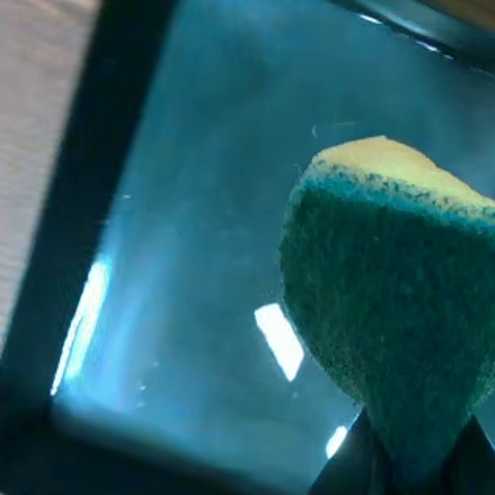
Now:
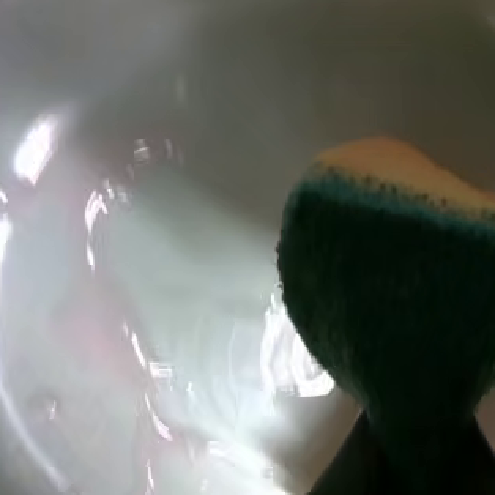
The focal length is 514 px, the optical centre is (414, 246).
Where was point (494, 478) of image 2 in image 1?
on the gripper
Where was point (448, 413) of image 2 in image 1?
on the gripper
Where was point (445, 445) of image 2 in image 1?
on the gripper
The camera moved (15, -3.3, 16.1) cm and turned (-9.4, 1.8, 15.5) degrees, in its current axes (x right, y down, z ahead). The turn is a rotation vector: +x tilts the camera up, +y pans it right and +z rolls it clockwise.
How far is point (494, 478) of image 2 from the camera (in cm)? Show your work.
Same point in image 1: it moves with the camera, so can't triangulate
Depth ≈ 6.4 cm
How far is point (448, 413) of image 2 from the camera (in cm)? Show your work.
Same point in image 1: it moves with the camera, so can't triangulate
Depth ≈ 7.9 cm
